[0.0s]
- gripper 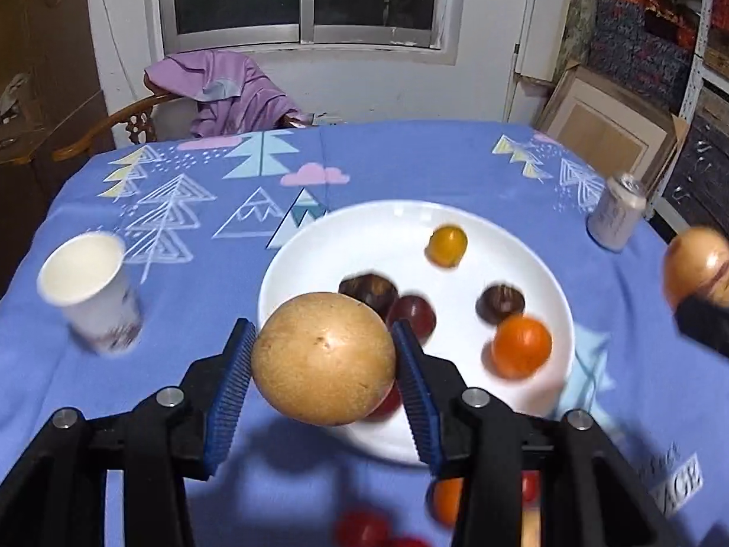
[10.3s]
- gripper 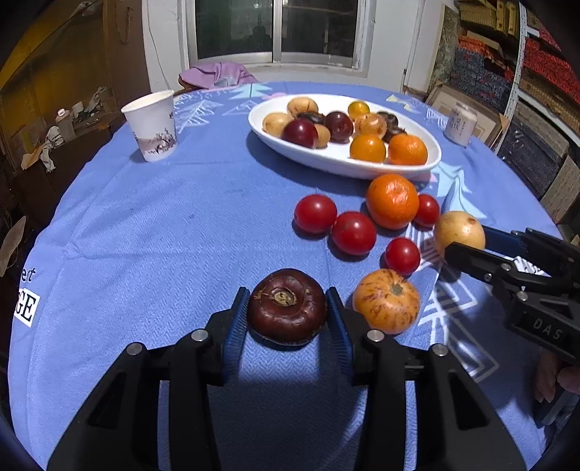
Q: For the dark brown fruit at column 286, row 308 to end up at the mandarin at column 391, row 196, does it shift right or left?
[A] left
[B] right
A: B
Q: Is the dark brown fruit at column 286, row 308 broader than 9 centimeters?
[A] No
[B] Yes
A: A
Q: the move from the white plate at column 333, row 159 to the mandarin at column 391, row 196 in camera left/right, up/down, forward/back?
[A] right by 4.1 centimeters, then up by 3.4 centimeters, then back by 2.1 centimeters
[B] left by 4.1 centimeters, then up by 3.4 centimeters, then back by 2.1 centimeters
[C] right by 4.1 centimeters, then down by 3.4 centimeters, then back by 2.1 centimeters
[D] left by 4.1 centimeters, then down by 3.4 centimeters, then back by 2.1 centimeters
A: C
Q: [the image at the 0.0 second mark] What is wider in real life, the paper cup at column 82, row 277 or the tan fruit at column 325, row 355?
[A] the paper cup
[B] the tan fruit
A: A
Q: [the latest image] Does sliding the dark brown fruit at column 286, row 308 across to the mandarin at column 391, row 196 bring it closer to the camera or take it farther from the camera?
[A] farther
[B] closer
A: A
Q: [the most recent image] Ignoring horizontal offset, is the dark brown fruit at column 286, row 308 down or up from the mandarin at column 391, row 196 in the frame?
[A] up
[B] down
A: B
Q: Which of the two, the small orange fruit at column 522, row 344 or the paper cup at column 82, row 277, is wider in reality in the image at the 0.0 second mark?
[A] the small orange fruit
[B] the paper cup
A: B
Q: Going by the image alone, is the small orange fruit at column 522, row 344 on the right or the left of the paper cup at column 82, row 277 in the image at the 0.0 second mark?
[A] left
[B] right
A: B
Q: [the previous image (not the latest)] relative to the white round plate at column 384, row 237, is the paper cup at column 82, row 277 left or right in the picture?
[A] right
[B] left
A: B
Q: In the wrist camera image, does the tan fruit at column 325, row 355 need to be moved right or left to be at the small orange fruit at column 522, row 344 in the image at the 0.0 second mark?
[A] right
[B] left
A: A
